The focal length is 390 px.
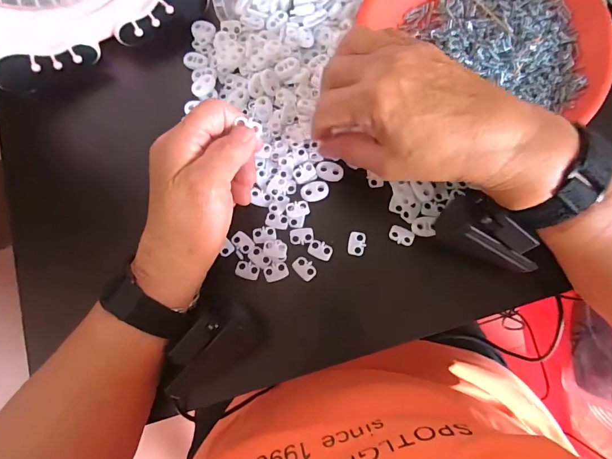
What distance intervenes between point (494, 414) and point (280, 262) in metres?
0.196

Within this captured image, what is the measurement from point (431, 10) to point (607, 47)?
13.6 centimetres

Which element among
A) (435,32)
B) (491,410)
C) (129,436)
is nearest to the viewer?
(129,436)

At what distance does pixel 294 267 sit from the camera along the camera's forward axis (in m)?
0.303

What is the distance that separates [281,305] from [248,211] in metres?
0.079

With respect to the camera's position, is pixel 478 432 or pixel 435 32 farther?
pixel 435 32

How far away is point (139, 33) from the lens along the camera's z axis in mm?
333

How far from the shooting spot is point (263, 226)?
1.020 ft

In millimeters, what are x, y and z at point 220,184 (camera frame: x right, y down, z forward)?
(-50, -26, 219)

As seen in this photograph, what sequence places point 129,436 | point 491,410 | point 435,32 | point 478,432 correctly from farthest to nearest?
point 435,32 → point 491,410 → point 129,436 → point 478,432

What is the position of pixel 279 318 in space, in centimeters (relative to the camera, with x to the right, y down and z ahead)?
(-2.1, 6.8, 29.4)

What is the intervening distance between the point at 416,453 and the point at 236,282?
0.163m

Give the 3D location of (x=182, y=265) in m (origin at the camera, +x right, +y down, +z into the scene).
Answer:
(-0.073, 0.021, 0.225)

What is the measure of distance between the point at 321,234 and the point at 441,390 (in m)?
0.158

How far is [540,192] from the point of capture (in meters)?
0.236

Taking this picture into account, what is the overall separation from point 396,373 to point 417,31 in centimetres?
29.5

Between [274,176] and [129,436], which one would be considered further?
[274,176]

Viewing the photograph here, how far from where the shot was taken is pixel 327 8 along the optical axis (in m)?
0.338

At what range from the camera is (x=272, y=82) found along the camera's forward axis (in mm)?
330

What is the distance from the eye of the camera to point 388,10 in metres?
0.334

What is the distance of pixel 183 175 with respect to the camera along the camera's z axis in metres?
0.216

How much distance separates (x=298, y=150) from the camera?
1.056 ft

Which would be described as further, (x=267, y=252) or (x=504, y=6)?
(x=504, y=6)
